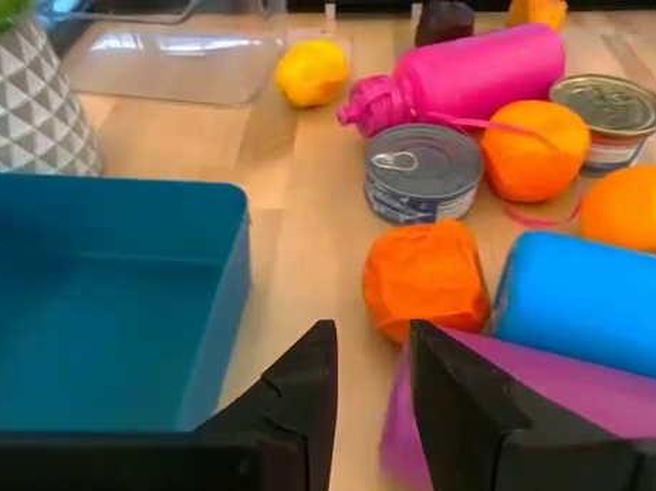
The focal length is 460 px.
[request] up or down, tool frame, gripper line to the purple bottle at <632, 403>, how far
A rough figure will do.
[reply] 60 millimetres down
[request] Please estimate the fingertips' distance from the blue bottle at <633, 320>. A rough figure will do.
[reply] 164 millimetres
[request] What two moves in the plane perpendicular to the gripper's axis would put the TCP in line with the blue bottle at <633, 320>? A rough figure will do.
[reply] 131 millimetres right / 42 millimetres down
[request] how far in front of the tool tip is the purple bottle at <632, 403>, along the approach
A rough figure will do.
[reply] 53 millimetres
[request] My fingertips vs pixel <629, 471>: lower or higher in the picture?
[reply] higher
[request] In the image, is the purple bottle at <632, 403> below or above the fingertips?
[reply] below
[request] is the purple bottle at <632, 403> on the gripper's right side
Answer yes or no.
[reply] yes
